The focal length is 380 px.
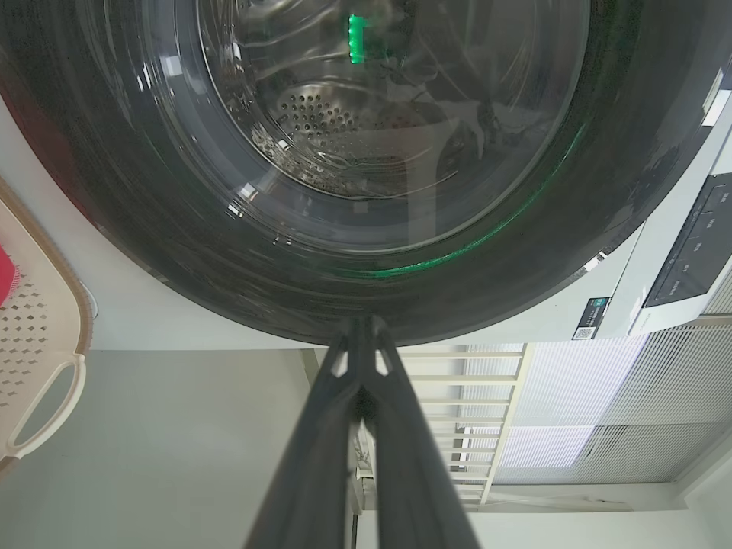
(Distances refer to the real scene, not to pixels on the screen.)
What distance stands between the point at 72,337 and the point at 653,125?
0.543 meters

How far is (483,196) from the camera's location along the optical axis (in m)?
0.311

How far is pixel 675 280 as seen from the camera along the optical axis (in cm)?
36.4

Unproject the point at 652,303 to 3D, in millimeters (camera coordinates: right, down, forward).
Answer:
(299, 31, 383)

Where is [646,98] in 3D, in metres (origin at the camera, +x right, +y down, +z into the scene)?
(0.178, -0.111, 0.227)

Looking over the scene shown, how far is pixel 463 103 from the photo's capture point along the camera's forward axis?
28.6 centimetres

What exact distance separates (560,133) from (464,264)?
0.404ft

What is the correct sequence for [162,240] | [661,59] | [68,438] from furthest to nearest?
[68,438] → [162,240] → [661,59]

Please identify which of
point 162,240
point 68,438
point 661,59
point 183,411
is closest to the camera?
point 661,59

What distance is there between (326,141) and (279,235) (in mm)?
92

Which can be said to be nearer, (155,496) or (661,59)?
(661,59)

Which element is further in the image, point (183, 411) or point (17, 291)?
point (183, 411)

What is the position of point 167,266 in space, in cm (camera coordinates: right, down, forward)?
(-17.2, -0.7, 31.5)

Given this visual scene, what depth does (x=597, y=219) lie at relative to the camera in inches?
10.91

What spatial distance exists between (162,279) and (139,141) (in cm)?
12.0

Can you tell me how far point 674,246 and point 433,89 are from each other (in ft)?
0.868

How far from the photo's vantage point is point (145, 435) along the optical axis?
2.073 feet

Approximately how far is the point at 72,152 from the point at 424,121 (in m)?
0.264

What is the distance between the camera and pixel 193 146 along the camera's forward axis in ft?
0.956

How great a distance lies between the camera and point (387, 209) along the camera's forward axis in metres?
0.334

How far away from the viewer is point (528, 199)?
0.946 ft

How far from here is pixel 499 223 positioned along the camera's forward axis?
304mm

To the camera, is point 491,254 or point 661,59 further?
point 491,254
